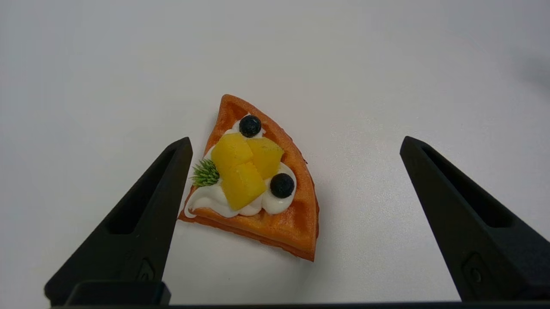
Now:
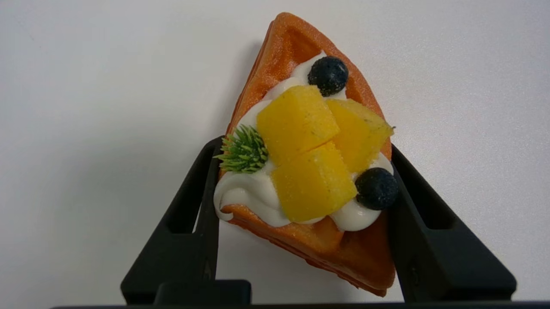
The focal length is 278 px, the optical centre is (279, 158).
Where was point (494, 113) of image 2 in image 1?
[380, 134]
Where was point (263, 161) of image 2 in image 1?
[216, 177]
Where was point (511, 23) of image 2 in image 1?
[380, 77]
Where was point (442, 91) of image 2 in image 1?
[343, 125]
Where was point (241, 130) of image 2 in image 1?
[203, 161]
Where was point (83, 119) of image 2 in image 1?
[112, 174]
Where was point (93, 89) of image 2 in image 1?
[118, 154]
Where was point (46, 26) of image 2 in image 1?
[90, 121]
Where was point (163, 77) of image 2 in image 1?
[161, 141]
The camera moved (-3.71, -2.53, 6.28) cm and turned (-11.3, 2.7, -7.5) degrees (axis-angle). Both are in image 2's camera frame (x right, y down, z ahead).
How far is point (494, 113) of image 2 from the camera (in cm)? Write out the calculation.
Match in image 1: (380, 134)
Lens distortion: small
With the camera's turn undone = (380, 134) rotated by (11.3, -2.7, 7.5) degrees = (374, 91)
Shift in x = 374 - 494 = -120 px
Pixels from centre = 374 - 279 = 95 px
Depth = (focal length * move right - pixels from centre * move ahead) / shift = (278 * (-3.71) - 95 * 6.28) / (-120) = (-1031.38 - 596.6) / (-120) = -1627.98 / (-120) = 13.6 cm
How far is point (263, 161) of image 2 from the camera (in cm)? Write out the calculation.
Match in image 1: (216, 177)
Lens distortion: small
With the camera's turn undone = (216, 177) rotated by (11.3, -2.7, 7.5) degrees = (203, 112)
Shift in x = 203 - 263 = -60 px
Pixels from centre = 203 - 279 = -76 px
Depth = (focal length * move right - pixels from centre * move ahead) / shift = (278 * (-3.71) - (-76) * 6.28) / (-60) = (-1031.38 - (-477.28)) / (-60) = -554.1 / (-60) = 9.2 cm
